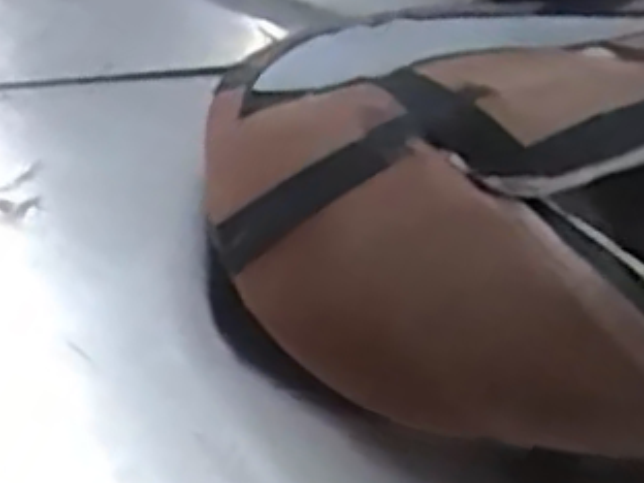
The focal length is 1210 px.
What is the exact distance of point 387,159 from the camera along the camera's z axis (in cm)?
34.3

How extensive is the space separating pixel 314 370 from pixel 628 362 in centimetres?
8.7

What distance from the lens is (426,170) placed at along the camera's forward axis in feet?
1.10

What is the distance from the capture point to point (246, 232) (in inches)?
13.73

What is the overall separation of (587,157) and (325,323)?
0.08 m

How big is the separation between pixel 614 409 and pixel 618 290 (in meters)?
0.03

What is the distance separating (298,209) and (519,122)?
0.06m

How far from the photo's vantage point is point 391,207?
33.3 cm

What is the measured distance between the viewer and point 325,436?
0.34 meters

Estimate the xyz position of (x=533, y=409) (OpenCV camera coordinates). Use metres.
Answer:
(0.052, 0.042, 0.306)

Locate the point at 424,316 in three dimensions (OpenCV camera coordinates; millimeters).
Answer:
(26, 20, 320)

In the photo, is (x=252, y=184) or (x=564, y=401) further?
(x=252, y=184)

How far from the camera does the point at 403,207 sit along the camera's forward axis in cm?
33.2

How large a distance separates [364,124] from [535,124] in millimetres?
54

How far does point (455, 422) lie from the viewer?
0.32 meters

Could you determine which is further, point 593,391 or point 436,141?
point 436,141

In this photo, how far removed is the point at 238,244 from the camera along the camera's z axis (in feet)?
1.14

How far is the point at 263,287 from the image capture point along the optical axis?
0.34m

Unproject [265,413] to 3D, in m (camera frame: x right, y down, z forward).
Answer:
(-0.016, 0.050, 0.348)

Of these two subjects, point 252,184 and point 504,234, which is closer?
point 504,234

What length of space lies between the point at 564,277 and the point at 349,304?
0.194 ft
